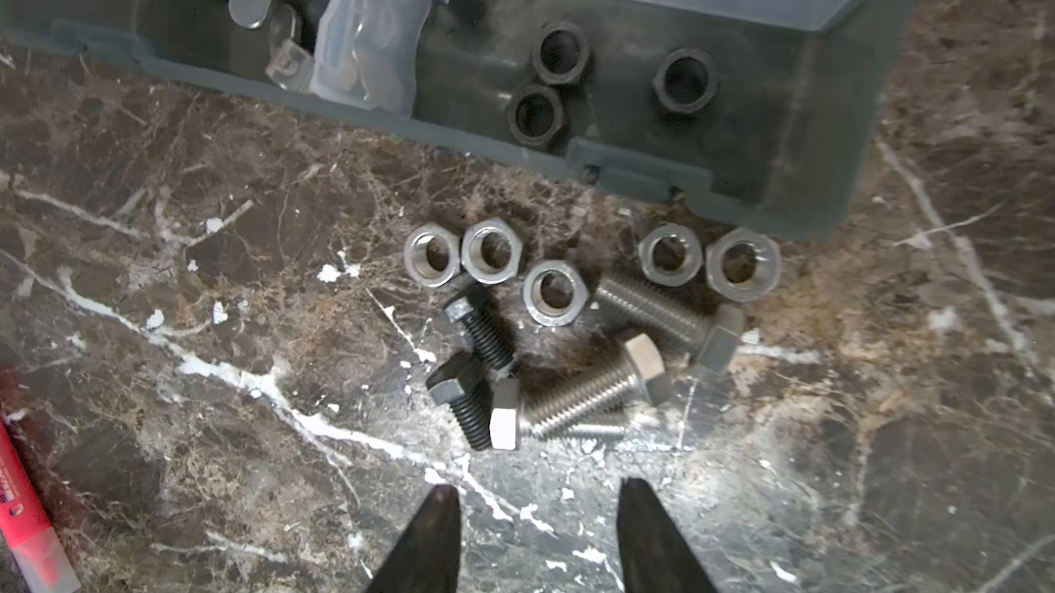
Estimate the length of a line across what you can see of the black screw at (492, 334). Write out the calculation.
True size ~ 3.3 cm
Edge pixels: (458, 293), (513, 358)
Size in the image = sqrt((513 - 458)**2 + (358 - 293)**2) = 85 px
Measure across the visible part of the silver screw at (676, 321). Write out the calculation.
True size ~ 4.9 cm
Edge pixels: (596, 290), (736, 345)
Size in the image = sqrt((736 - 596)**2 + (345 - 290)**2) = 150 px
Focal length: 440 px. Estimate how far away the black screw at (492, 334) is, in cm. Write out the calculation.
Depth = focal length * true size / size in the image = 440 * 3.3 / 85 = 17.1 cm
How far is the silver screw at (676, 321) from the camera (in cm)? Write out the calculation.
Depth = focal length * true size / size in the image = 440 * 4.9 / 150 = 14.4 cm
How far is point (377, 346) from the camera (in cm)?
19.5
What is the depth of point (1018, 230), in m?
0.145
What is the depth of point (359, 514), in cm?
20.3
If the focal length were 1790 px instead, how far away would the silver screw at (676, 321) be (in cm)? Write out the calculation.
Depth = focal length * true size / size in the image = 1790 * 4.9 / 150 = 58.5 cm
